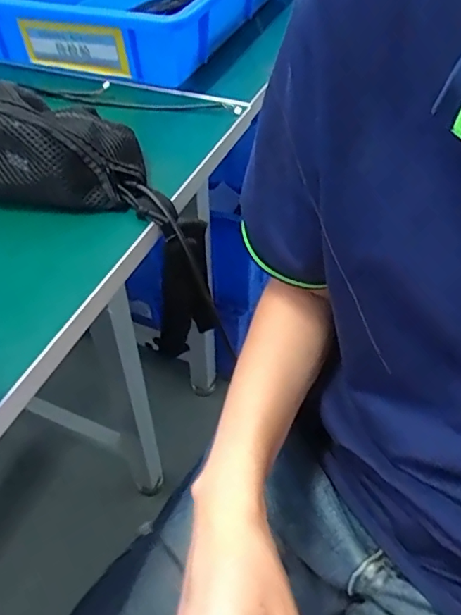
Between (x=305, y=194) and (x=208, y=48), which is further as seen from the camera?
(x=208, y=48)

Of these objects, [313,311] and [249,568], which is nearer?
[249,568]

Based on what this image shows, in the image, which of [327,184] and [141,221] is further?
[141,221]

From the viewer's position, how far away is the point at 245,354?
39.1 centimetres

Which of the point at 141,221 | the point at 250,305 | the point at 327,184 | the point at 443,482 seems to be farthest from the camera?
the point at 250,305

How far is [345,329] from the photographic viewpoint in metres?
0.34

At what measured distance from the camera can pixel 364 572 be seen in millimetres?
374

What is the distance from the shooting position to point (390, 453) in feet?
1.17

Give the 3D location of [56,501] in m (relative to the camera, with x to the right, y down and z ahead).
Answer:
(-0.319, 0.355, 0.978)

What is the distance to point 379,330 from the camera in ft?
1.06

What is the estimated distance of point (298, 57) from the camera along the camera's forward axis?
0.26m

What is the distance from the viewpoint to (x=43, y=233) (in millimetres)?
399

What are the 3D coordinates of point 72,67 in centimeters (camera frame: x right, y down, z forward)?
(-17.1, -26.0, 55.0)

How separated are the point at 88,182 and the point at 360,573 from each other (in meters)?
0.34

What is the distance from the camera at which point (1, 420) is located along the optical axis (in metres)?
0.29

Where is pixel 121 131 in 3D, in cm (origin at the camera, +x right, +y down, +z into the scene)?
(-9.1, -14.6, 42.5)

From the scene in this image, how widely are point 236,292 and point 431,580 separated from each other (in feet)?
2.12

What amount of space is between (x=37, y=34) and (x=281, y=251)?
0.38 meters

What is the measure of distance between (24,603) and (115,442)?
31.0cm

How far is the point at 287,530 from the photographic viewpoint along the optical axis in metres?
0.42

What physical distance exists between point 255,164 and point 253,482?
204 millimetres

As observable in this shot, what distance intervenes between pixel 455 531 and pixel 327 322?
0.528 ft

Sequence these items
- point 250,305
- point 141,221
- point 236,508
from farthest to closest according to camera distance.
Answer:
point 250,305, point 141,221, point 236,508
